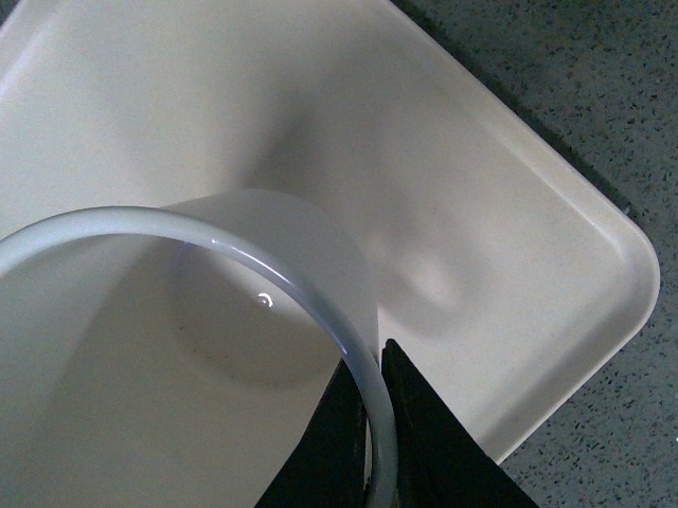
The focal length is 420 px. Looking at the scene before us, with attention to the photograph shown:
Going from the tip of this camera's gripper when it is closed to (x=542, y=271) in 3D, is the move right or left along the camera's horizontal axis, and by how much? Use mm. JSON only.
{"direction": "right", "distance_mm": 84}

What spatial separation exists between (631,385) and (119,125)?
26.3 centimetres

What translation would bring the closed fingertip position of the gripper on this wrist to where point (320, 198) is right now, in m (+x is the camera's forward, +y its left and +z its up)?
(0.090, 0.016, 0.050)

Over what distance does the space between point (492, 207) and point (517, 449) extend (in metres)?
0.113

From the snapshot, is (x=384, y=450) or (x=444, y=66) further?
(x=444, y=66)

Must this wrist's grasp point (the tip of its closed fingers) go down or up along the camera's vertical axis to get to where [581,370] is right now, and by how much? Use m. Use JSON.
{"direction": "down", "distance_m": 0.028}

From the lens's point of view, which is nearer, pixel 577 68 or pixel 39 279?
pixel 39 279

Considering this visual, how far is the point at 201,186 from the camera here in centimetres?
19.2

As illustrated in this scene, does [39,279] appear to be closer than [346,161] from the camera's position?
Yes

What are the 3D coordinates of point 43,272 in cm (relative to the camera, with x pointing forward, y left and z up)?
(8.6, 6.1, -0.3)

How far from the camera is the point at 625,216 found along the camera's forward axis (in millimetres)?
179

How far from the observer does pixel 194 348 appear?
18.4cm

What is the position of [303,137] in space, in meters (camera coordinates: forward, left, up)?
(0.189, 0.016, 0.055)

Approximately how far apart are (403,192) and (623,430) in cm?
15.0

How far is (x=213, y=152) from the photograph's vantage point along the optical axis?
0.627 feet

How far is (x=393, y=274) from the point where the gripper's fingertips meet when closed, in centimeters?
9.4

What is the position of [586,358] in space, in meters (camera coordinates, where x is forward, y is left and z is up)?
(0.190, -0.112, -0.045)

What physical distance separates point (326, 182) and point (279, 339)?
7.4 centimetres

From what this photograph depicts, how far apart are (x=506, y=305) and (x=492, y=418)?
5.4 cm

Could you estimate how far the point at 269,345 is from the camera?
19.1 cm

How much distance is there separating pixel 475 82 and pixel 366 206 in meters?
0.070

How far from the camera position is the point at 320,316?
71mm

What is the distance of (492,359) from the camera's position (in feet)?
0.633

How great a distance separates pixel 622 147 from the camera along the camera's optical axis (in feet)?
0.595

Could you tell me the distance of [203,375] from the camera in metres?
0.179
